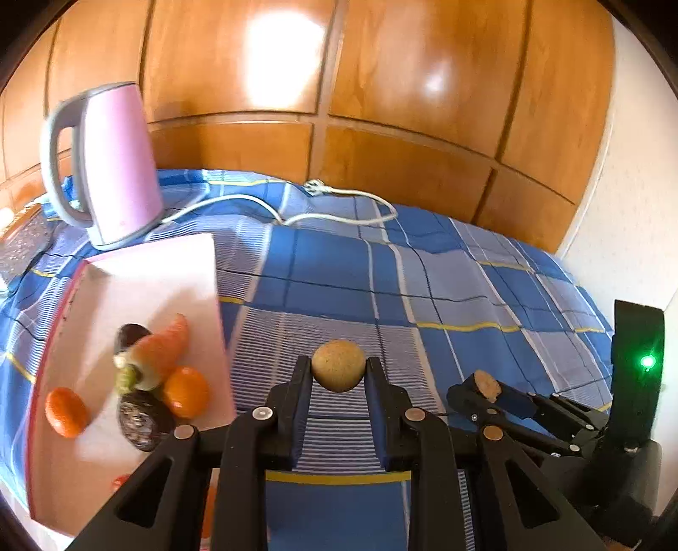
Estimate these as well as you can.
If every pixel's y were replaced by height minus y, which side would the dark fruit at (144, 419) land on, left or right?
Left.
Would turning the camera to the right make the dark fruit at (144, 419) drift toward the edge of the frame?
Yes.
